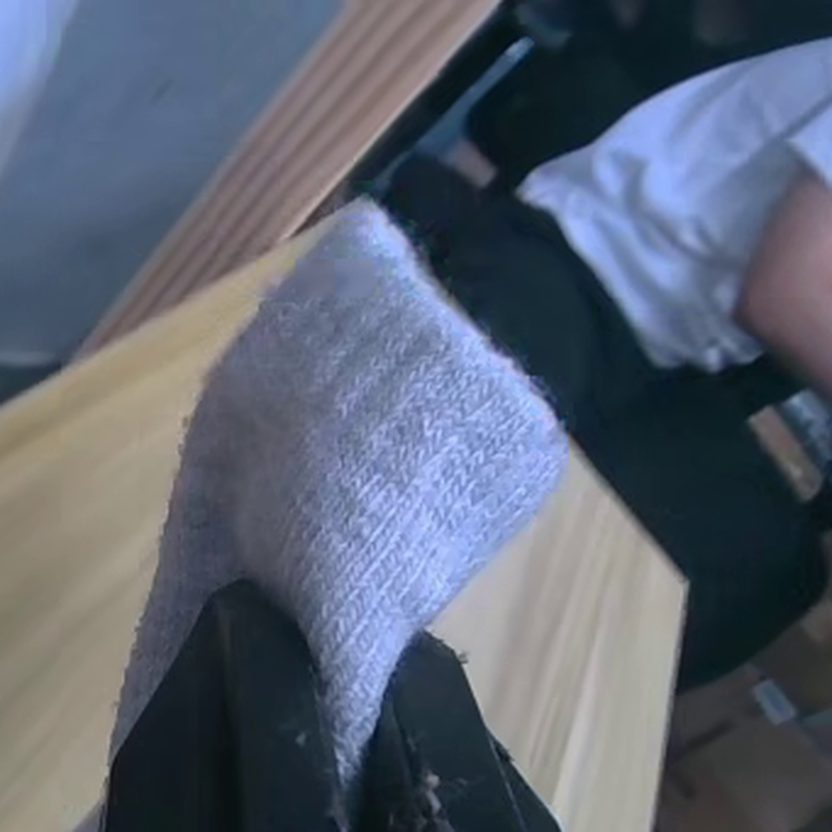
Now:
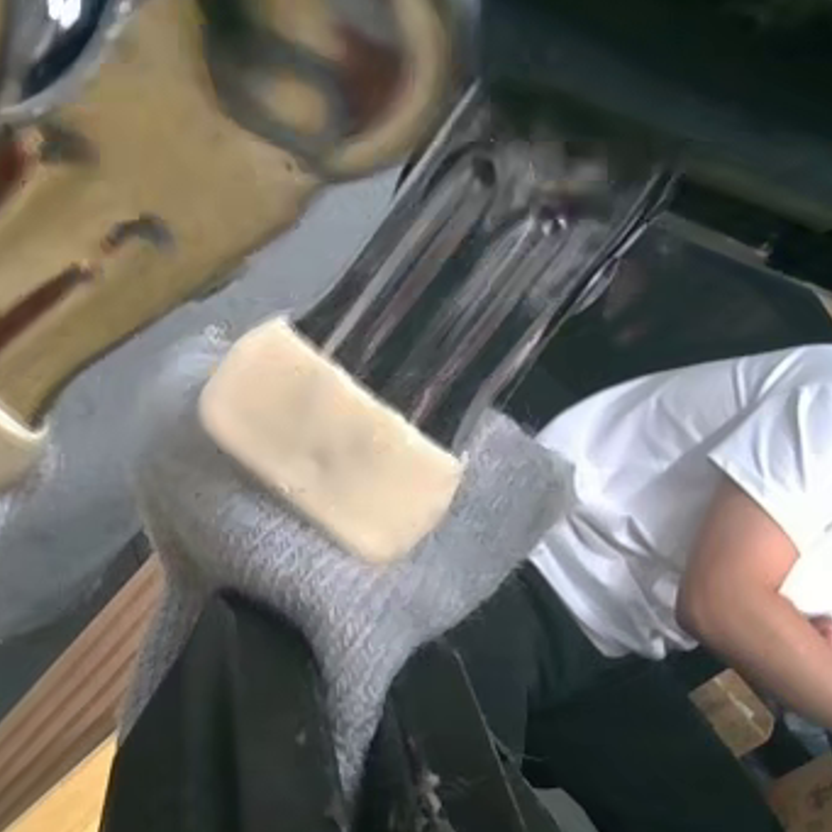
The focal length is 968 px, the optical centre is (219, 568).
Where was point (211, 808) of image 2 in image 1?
on the gripper
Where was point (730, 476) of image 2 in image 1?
[809, 164]
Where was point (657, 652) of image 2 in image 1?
[711, 362]
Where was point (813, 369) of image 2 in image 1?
out of view
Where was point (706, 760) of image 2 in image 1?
[750, 463]
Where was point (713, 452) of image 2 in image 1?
[794, 137]
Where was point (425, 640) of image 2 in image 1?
on the gripper
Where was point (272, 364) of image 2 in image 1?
out of view
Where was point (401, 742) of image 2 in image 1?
on the gripper
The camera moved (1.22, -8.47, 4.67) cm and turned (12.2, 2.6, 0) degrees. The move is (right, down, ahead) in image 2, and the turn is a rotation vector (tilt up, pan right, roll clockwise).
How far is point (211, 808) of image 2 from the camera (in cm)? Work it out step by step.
Match in image 1: it moves with the camera, so can't triangulate
Depth by eye ≈ 6.1 cm
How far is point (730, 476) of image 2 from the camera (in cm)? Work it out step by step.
Match in image 1: (809, 164)
Lens distortion: too large to triangulate
Depth by eye ≈ 89.4 cm
